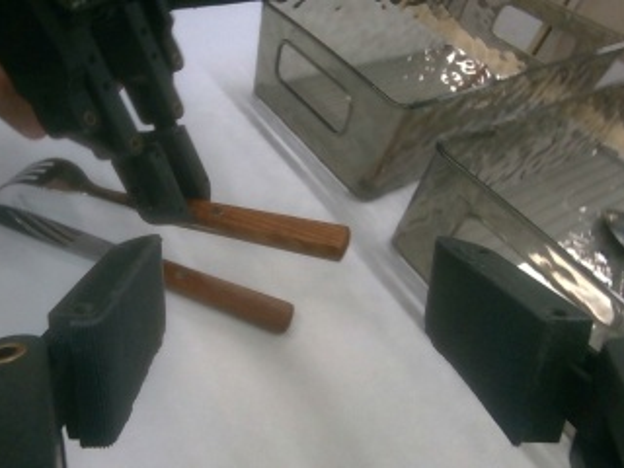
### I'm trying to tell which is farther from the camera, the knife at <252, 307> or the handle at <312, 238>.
knife

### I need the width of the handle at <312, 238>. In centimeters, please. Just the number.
1.4

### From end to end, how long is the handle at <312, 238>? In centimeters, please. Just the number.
7.2

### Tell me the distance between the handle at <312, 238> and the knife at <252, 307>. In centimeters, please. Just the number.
5.6

